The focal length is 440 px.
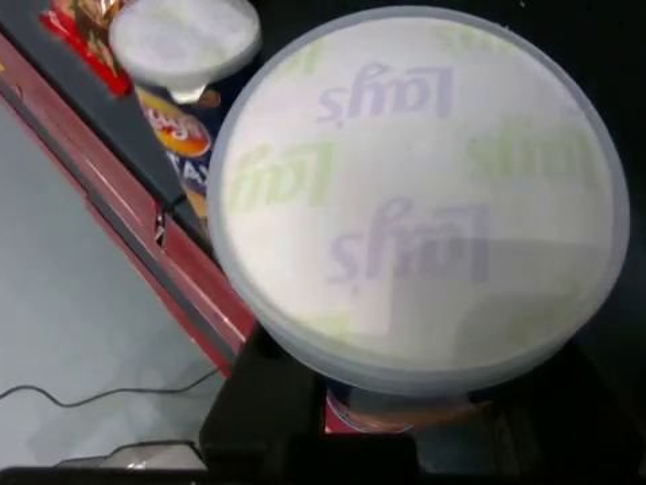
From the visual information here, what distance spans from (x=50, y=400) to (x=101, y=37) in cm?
110.9

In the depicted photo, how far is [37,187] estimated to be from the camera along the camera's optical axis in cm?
151.3

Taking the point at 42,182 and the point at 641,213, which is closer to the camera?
the point at 641,213

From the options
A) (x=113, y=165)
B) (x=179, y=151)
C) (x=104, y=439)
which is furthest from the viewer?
(x=104, y=439)

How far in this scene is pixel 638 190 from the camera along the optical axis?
1.192ft

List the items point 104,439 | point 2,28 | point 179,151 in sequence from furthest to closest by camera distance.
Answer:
point 104,439, point 2,28, point 179,151

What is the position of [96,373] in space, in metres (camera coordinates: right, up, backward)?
(-0.608, -0.357, -1.249)

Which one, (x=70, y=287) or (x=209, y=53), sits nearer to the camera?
(x=209, y=53)

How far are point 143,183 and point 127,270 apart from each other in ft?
3.371

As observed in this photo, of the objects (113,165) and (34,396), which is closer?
(113,165)

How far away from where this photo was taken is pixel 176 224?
40.8cm

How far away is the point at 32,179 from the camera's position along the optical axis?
152.6 cm

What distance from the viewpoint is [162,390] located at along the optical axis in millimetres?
1208

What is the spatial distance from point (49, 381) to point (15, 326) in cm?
20.4

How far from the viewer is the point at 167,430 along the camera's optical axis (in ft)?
3.838

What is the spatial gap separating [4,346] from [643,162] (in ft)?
5.046

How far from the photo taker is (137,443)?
3.729 ft

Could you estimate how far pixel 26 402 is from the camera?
1245 mm

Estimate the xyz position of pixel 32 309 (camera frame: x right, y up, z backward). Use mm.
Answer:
(-828, -193, -1344)

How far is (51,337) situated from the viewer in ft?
4.281

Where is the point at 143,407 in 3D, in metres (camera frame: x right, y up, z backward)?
(-0.467, -0.435, -1.201)

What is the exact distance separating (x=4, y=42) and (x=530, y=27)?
1.894 ft

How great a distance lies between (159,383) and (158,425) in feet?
0.341
